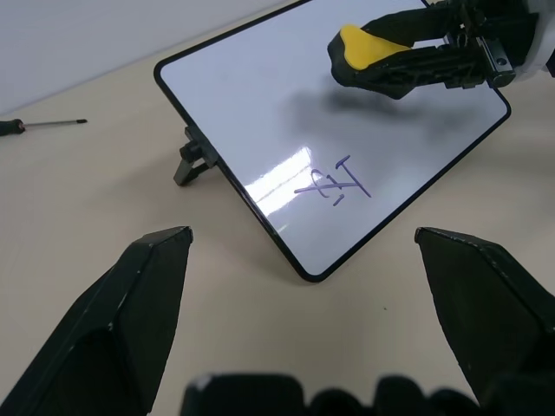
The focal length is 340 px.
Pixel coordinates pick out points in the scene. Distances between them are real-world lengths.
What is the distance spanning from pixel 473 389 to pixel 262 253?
210 millimetres

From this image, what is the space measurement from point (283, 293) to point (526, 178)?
24.4 centimetres

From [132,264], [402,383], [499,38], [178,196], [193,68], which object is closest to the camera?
[402,383]

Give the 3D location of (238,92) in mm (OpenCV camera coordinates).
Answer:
(-31, -93, 268)

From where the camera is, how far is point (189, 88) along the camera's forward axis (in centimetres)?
25.5

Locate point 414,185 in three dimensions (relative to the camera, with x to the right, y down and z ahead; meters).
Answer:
(0.117, -0.022, 0.294)

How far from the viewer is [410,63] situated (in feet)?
0.74

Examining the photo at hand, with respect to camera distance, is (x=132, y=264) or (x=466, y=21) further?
(x=466, y=21)

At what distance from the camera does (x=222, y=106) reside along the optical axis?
260mm

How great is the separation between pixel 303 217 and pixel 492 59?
6.24 inches

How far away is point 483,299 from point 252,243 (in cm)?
22.3

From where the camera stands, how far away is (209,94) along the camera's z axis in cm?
25.9

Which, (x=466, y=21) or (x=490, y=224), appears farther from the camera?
(x=490, y=224)

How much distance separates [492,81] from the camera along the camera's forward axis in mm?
211

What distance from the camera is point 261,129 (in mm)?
265

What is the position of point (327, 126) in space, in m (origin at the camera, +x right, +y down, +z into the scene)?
(0.041, -0.069, 0.284)

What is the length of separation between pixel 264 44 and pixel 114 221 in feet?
0.71

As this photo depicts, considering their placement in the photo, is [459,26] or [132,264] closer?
[132,264]

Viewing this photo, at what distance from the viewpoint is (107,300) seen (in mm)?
63

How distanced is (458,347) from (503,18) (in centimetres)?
22.4

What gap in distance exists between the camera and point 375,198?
27.9cm

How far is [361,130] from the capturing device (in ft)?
0.96

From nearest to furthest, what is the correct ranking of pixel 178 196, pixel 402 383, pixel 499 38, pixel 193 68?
pixel 402 383, pixel 499 38, pixel 193 68, pixel 178 196
